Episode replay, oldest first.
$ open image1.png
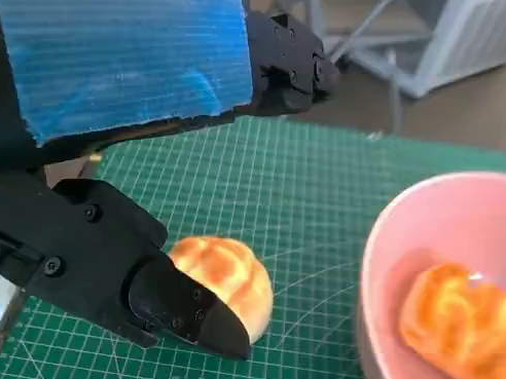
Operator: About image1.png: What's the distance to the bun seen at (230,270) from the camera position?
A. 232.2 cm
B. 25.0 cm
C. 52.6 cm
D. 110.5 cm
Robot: B
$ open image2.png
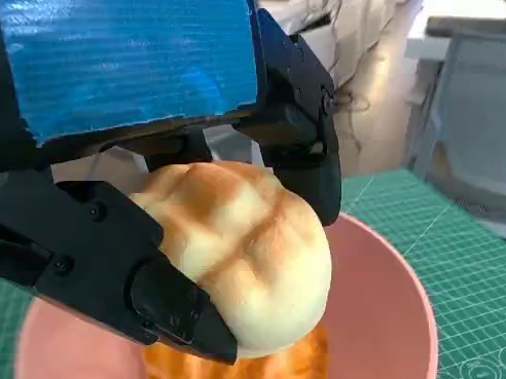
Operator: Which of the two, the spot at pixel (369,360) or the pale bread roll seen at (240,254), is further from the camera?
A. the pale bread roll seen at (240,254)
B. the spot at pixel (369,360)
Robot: B
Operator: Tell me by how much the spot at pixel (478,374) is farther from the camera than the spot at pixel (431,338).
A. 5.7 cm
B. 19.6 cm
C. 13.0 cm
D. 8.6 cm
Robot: D
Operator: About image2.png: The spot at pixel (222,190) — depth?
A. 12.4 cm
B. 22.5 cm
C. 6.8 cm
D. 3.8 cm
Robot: A
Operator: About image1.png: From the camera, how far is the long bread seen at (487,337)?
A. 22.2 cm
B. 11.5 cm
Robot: A
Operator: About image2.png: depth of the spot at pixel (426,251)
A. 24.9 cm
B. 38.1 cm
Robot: B
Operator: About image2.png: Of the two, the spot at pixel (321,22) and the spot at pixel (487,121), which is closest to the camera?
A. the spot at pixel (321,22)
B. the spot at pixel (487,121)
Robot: B
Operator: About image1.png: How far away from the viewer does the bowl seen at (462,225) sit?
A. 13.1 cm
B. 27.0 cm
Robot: B
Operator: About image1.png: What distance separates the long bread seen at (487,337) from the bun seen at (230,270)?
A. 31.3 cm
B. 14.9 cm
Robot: B
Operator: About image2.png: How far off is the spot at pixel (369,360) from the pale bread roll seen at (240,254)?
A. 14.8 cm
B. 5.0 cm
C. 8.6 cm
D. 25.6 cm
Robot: A
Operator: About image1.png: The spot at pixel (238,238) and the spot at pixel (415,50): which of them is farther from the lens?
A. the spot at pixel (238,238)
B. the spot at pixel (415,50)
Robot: B
